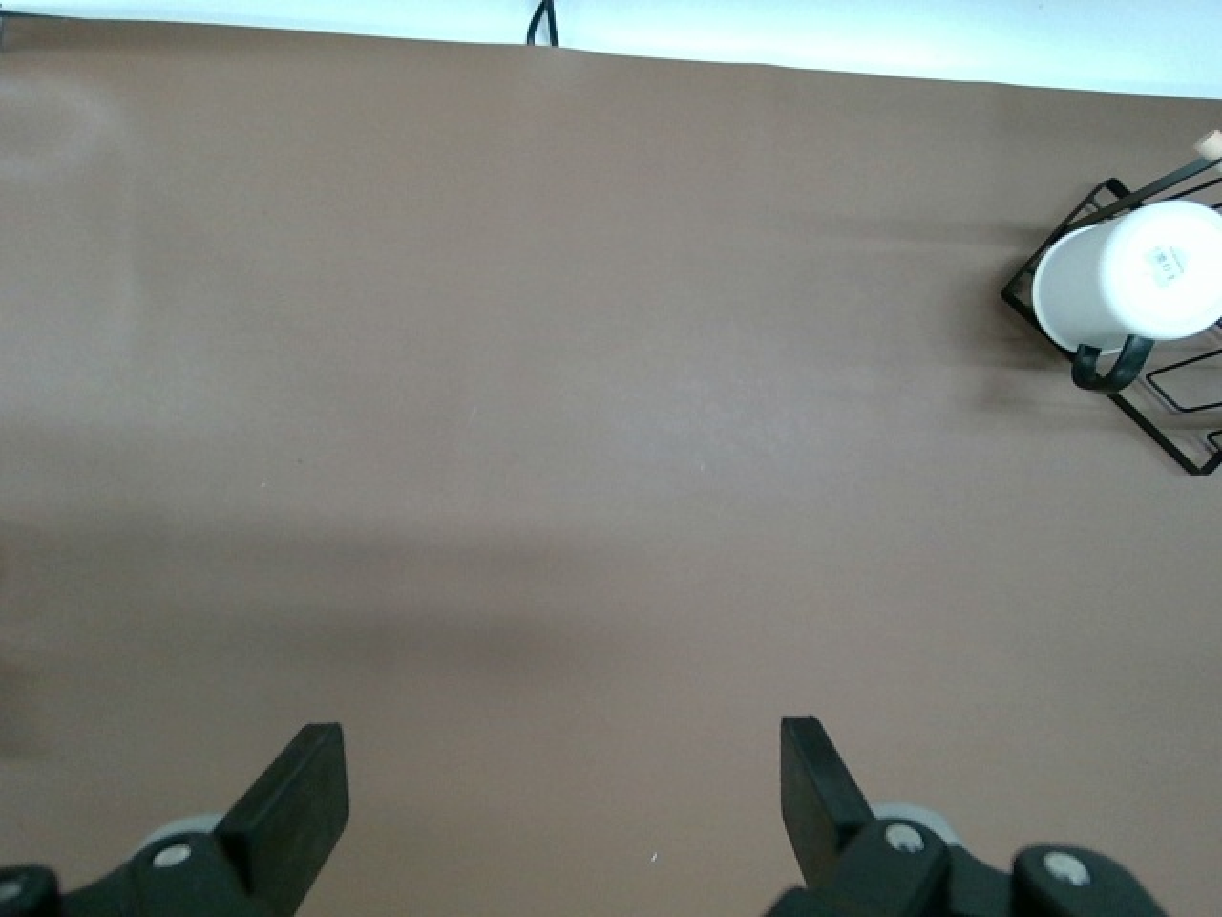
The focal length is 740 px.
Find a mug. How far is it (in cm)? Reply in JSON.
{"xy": [1131, 281], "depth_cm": 46.6}
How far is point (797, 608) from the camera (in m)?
0.609
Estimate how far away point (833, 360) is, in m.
0.608
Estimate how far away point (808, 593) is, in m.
0.609
